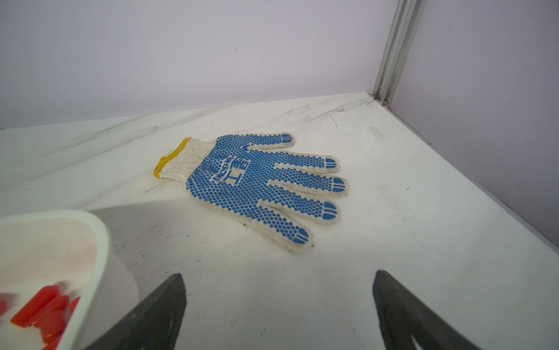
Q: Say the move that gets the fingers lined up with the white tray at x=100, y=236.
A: 100 millimetres to the left, then 8 millimetres up
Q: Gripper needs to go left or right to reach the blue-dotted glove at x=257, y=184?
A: left
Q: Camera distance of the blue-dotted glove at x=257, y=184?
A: approx. 222 millimetres
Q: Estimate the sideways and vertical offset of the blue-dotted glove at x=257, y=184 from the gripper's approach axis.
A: 23 millimetres to the left, then 24 millimetres down
